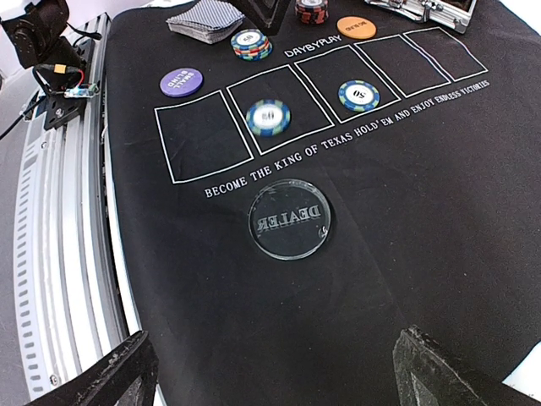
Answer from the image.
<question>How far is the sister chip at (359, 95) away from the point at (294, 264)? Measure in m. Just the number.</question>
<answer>0.170</answer>
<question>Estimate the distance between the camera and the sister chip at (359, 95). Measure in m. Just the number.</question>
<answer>0.255</answer>
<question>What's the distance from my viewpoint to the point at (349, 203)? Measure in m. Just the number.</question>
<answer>0.214</answer>
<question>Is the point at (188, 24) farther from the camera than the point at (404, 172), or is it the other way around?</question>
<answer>point at (188, 24)</answer>
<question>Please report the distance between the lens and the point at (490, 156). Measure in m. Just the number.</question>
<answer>0.215</answer>
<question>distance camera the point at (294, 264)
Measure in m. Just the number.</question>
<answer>0.200</answer>
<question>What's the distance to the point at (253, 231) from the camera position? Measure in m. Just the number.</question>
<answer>0.212</answer>
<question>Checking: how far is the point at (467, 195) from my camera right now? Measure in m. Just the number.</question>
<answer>0.204</answer>
